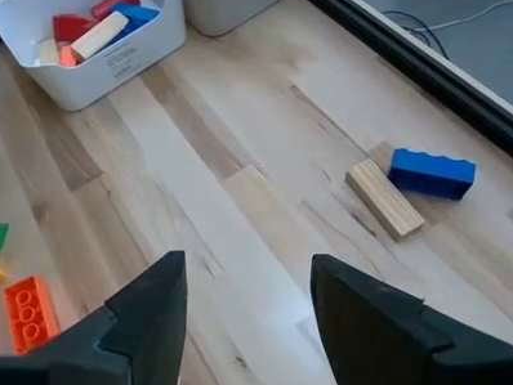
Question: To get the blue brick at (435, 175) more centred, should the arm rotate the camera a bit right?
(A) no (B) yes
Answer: (B)

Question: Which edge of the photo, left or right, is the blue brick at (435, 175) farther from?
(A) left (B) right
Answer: (A)

